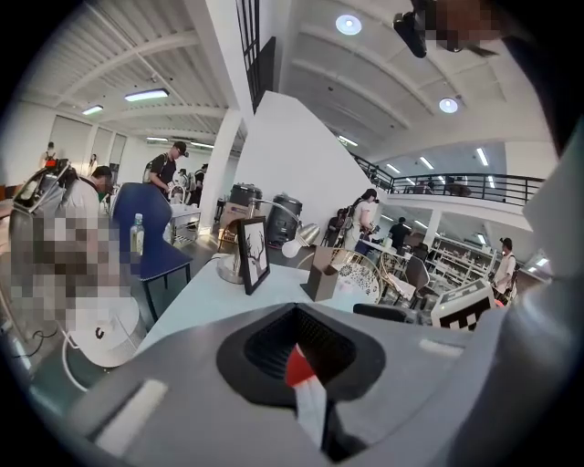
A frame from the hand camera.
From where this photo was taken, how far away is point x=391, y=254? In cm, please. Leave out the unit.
155.9
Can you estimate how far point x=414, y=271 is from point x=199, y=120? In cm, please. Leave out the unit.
509.8
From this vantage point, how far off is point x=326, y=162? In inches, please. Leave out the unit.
117.5
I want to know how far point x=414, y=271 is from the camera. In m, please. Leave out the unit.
1.290
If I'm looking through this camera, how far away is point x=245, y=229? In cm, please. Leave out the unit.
33.3
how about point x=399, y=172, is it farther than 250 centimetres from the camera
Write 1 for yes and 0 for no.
1
